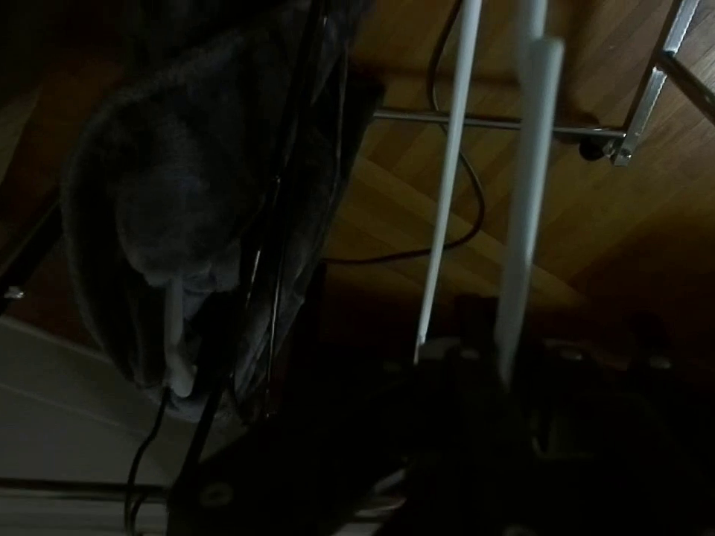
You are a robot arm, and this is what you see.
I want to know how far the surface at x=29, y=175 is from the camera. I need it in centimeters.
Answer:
approx. 111 centimeters
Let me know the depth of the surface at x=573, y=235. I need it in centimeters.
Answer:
approx. 117 centimeters
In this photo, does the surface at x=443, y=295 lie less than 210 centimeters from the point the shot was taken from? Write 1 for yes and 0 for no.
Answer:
1
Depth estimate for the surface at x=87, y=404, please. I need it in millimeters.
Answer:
approx. 1374 millimeters
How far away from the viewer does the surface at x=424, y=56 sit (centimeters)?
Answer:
approx. 95 centimeters
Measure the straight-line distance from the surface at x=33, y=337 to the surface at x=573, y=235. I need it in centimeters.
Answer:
approx. 133 centimeters
